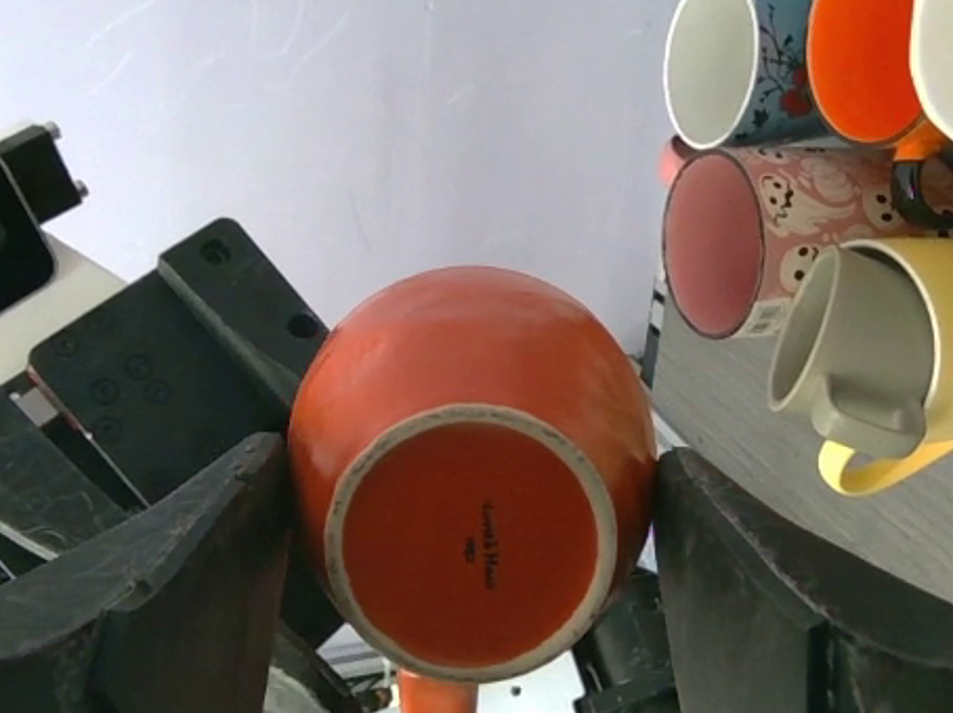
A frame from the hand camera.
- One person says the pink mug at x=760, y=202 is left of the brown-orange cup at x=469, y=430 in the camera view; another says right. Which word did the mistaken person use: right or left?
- Left.
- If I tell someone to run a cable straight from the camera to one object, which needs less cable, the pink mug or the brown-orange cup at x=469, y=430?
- The brown-orange cup.
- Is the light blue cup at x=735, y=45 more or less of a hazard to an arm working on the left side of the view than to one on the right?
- Less.
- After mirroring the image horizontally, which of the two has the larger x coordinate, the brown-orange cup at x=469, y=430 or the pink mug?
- The brown-orange cup.
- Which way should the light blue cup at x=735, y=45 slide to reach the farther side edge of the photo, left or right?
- Left.
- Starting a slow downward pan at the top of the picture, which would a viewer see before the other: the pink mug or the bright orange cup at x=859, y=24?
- The bright orange cup.
